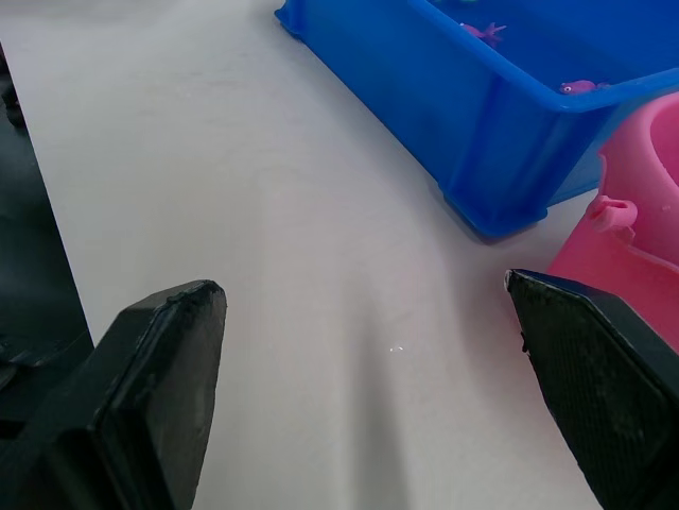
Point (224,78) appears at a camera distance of 0.295m.
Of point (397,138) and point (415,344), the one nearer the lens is point (415,344).
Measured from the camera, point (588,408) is 0.069m away.
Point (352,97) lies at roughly 0.292m from the camera.
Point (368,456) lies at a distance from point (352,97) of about 0.231m.
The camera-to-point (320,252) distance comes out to 0.210m.
